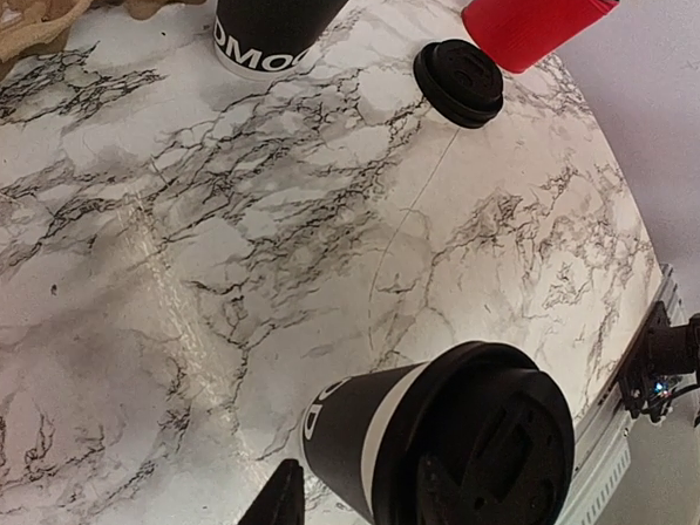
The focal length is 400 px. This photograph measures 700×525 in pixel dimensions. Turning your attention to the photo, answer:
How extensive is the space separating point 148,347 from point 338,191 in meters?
0.146

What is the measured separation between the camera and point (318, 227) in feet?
0.776

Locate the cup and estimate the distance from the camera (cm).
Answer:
(442, 450), 9.6 cm

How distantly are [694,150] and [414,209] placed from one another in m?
0.515

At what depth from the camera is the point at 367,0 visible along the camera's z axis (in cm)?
31.8

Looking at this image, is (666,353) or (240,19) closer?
(240,19)

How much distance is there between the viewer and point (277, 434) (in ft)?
0.639

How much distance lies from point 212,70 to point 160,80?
0.118 feet

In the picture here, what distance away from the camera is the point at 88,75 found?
0.624 ft

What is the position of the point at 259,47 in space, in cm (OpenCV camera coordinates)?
(-5.4, -12.7, 20.7)

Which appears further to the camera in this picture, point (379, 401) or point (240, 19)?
point (240, 19)

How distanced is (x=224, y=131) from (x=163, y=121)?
38mm

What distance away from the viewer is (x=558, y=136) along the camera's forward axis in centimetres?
40.8

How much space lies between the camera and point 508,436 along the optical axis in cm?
10.4

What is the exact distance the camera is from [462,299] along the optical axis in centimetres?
27.4

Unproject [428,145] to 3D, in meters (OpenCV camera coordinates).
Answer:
(0.061, -0.091, 0.297)

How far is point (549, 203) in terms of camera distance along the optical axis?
35.8 centimetres

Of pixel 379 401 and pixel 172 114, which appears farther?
pixel 172 114
